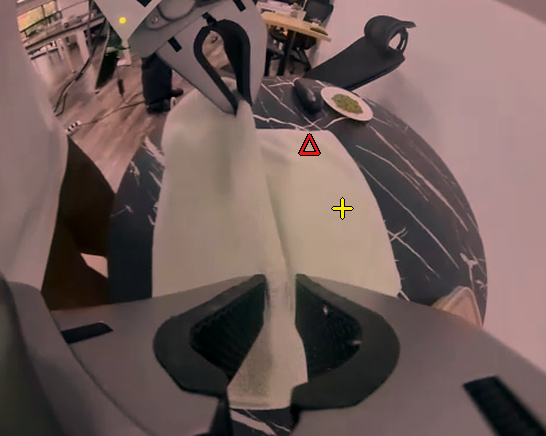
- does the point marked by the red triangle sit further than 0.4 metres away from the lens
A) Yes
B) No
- B)
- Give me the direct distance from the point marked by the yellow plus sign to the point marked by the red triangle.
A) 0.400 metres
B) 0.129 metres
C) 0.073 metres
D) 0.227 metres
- B)
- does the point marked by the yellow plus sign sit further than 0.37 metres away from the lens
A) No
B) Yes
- A)
